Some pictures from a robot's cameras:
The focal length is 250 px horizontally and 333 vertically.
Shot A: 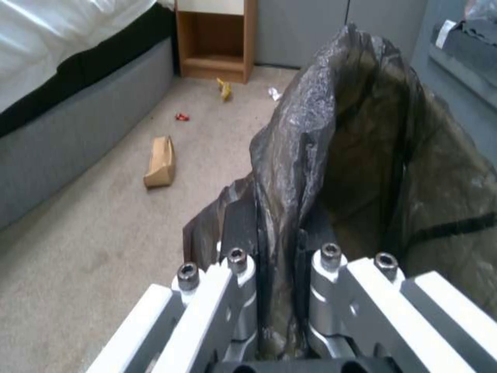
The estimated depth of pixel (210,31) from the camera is 165.7 cm.
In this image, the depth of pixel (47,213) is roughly 72.7 cm.
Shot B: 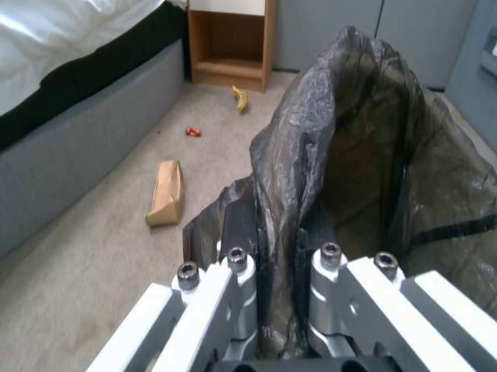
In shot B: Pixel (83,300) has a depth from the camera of 54.4 cm.
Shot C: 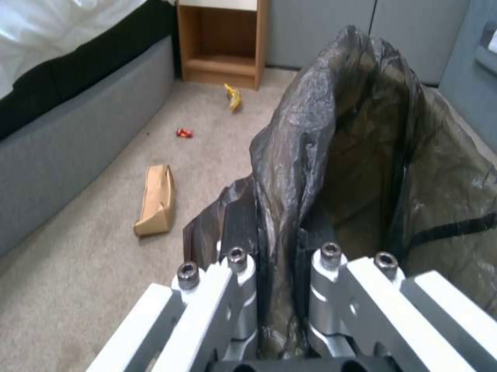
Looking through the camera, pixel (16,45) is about 48.7 cm away.
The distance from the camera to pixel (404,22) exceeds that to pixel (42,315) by 79.3 cm.
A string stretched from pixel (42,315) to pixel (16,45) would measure 40.3 cm.
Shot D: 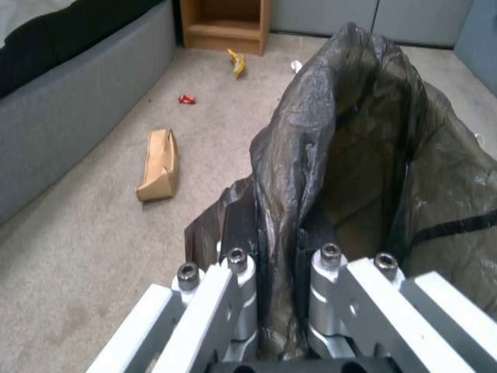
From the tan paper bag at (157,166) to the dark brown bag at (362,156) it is 55.2 cm.
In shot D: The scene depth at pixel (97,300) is 47.7 cm.
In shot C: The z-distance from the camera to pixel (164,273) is 58.0 cm.
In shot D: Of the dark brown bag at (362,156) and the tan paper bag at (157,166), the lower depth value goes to the dark brown bag.
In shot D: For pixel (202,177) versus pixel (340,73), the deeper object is pixel (202,177).
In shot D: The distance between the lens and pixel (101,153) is 74.2 cm.
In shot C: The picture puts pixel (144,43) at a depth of 96.5 cm.
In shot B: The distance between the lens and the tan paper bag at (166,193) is 70.7 cm.
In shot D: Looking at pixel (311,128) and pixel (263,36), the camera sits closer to pixel (311,128).
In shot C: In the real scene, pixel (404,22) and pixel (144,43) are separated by 127.8 cm, point to point.
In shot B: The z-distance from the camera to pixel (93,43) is 67.0 cm.
